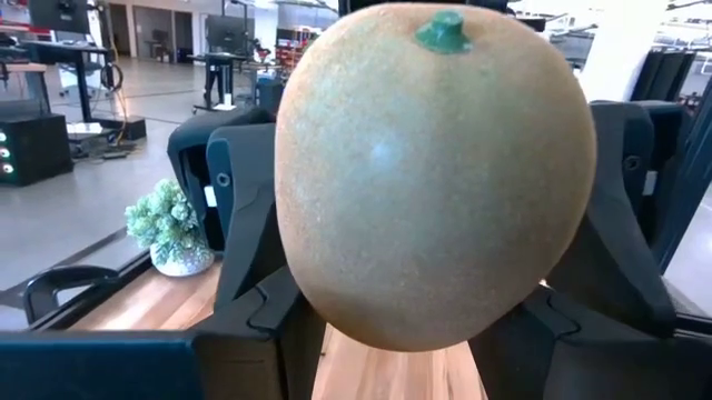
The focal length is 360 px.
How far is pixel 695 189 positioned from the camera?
0.445 meters

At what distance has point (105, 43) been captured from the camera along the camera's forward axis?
147.47 inches

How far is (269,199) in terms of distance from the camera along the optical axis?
0.112m

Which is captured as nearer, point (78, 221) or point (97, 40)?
point (78, 221)

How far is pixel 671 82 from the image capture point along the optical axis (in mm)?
4053

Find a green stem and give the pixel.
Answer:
(444, 31)

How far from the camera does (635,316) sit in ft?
0.235

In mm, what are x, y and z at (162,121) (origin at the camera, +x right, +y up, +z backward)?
(-2629, 1091, -4816)

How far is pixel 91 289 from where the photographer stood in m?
0.475

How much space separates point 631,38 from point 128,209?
5156 mm

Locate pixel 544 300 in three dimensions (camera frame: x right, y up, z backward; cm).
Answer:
(3.6, -1.9, -6.9)

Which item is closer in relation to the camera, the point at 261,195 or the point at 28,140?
the point at 261,195

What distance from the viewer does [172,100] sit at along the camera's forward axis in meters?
5.278

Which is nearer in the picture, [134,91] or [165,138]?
[165,138]

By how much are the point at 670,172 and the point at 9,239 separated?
294.6 cm

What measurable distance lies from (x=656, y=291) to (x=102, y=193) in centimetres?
344.2

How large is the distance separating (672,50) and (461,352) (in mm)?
5331

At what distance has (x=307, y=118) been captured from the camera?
2.38 inches
